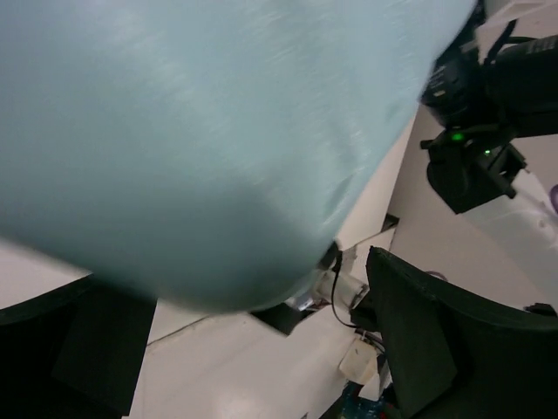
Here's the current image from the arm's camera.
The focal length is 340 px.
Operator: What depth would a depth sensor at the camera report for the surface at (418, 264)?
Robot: 87.9 cm.
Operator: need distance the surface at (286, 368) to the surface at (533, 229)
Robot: 52.1 cm.
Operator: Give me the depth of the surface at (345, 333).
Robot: 86.9 cm.
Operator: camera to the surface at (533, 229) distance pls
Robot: 31.8 cm.
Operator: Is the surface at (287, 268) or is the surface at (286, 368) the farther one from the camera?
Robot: The surface at (286, 368).
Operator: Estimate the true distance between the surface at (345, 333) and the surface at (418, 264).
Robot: 25.8 cm.
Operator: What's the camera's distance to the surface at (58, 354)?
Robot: 7.5 cm.
